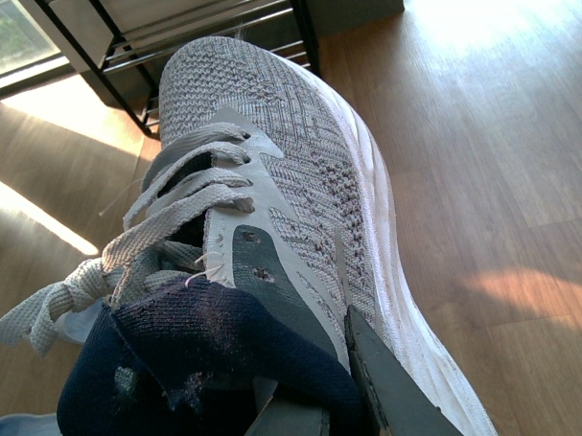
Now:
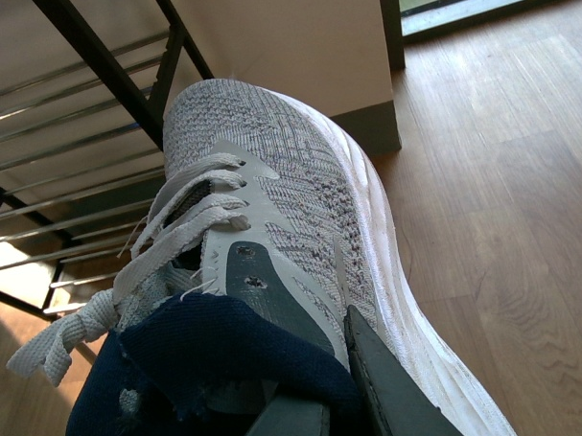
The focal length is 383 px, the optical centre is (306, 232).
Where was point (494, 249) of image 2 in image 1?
[489, 252]
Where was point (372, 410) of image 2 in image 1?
on the gripper
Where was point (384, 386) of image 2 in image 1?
on the gripper
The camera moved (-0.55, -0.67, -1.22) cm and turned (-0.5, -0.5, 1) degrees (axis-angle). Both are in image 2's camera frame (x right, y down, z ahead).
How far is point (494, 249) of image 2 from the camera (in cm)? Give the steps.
In image 1: (489, 252)
Lens distortion: small
Without the rotation = (489, 252) rotated by (0.5, 0.5, -1) degrees = (493, 245)
Parallax in y = 245 - 249 = -4 px, too small to triangulate
Depth by eye ≈ 62.7 cm
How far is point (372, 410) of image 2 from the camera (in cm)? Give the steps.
In image 1: it moves with the camera, so can't triangulate
Depth by eye ≈ 6.7 cm
